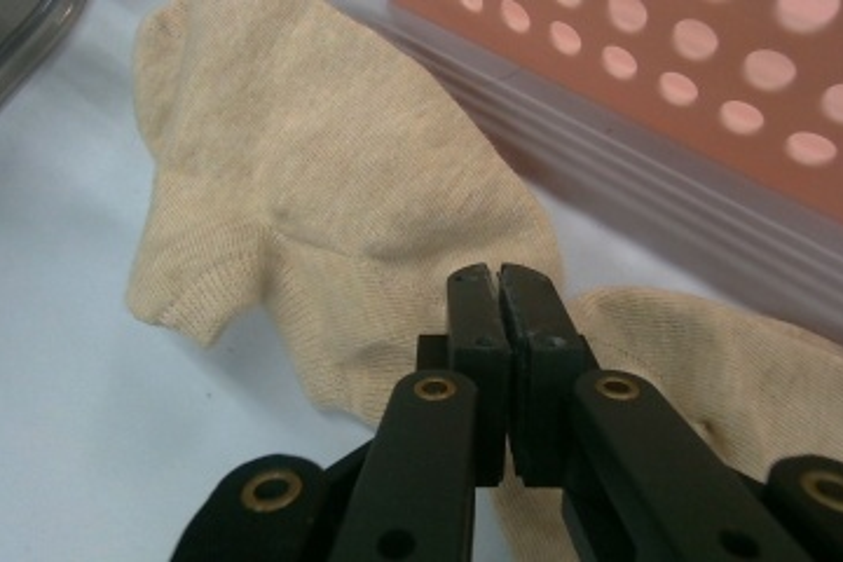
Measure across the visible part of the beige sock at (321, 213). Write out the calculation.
Real size ≈ 7.0 cm
Opposite edges: (273, 314), (399, 52)
Size in the image = √((399 - 273)² + (314 - 52)²) = 291 px
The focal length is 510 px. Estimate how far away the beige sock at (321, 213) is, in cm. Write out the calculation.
Distance from the camera = focal length × real size / size in the image = 510 × 7.0 / 291 = 12.3 cm
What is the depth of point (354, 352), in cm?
10.7
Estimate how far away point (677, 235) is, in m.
0.128
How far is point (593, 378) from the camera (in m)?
0.071
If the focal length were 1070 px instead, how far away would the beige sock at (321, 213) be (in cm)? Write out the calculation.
Distance from the camera = focal length × real size / size in the image = 1070 × 7.0 / 291 = 25.7 cm
